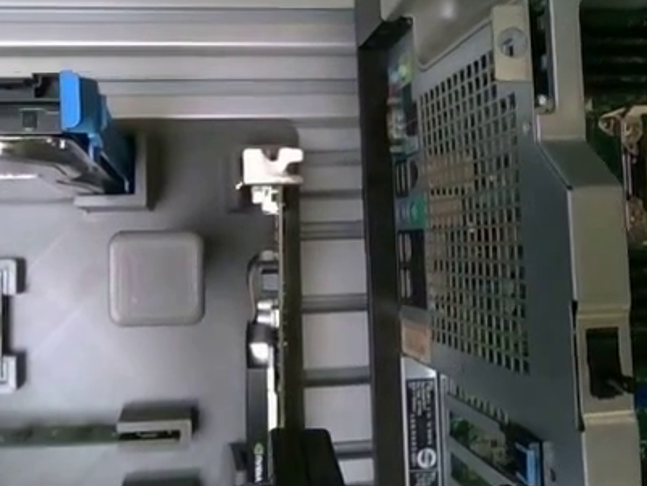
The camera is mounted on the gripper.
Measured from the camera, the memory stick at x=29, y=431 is 12.1 inches away.
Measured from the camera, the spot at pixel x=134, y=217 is 12.6 inches away.
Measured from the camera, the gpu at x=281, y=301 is 9.9 inches away.
